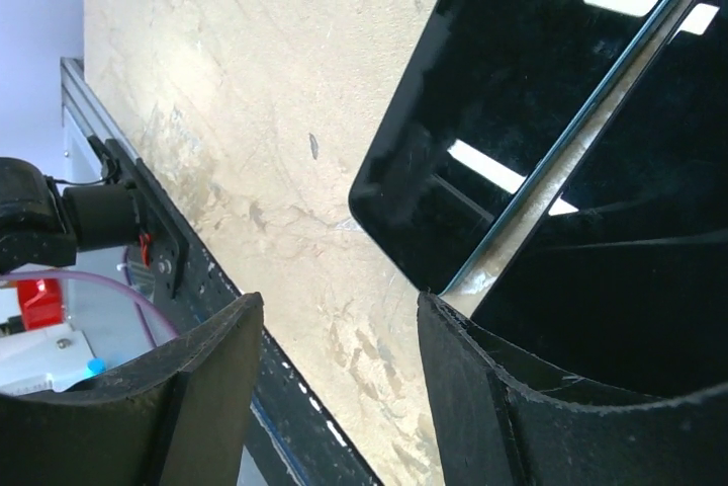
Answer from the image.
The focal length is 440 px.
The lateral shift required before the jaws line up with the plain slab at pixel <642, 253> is nine centimetres right.
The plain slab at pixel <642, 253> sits thirteen centimetres from the camera.
